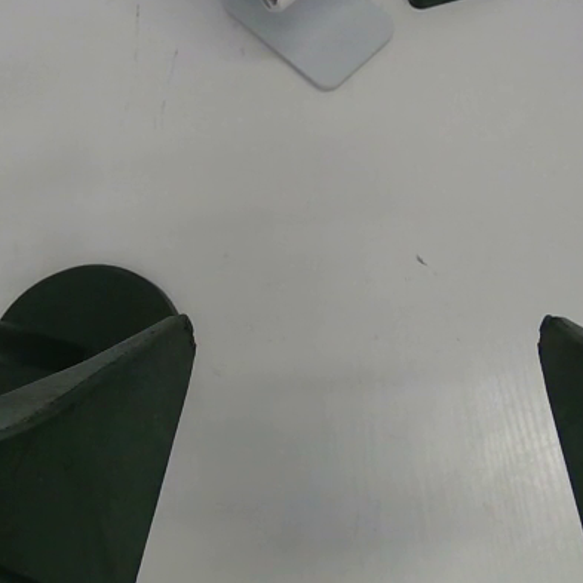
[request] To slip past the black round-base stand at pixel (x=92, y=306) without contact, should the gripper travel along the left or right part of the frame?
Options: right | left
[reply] right
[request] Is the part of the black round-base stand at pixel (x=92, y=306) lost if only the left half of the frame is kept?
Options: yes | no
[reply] no
